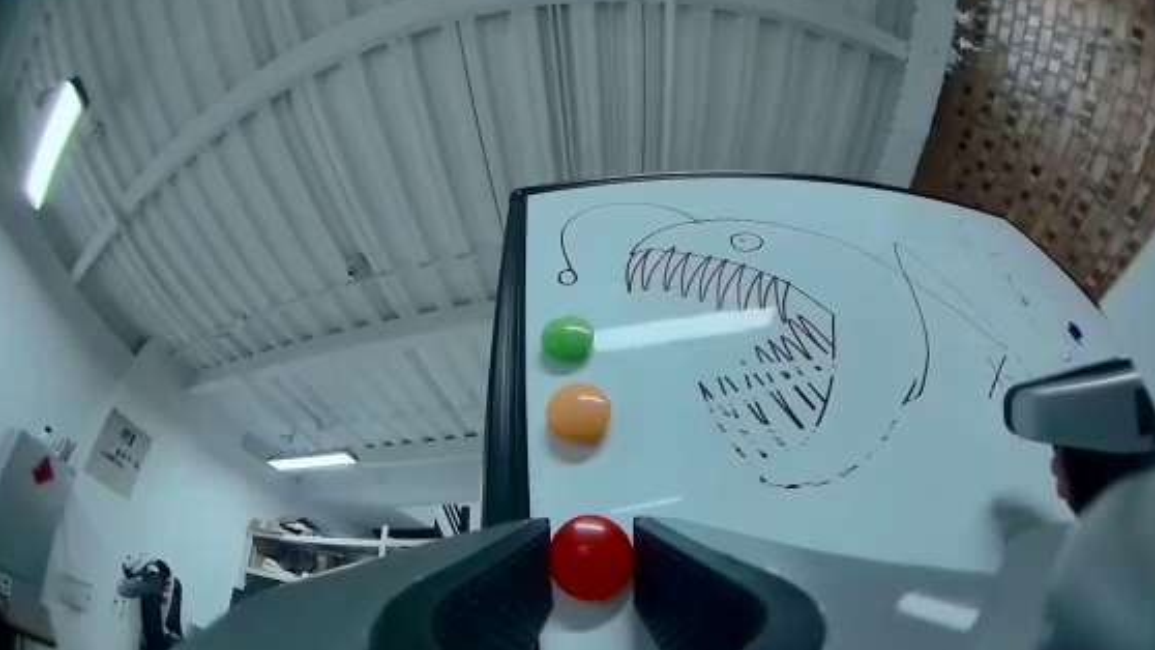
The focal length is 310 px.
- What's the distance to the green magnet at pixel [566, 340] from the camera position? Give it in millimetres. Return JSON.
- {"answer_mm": 168}
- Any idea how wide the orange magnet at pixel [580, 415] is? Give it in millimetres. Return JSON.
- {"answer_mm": 28}
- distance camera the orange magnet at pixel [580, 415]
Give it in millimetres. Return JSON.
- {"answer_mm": 137}
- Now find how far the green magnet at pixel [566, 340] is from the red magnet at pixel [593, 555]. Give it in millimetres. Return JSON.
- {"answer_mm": 106}
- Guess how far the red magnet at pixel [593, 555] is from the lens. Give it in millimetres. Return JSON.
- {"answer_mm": 99}
